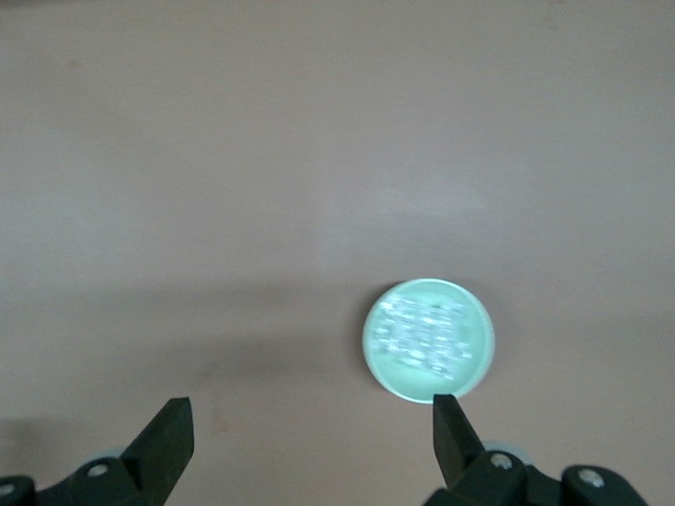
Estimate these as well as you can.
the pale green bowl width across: 0.140 m.
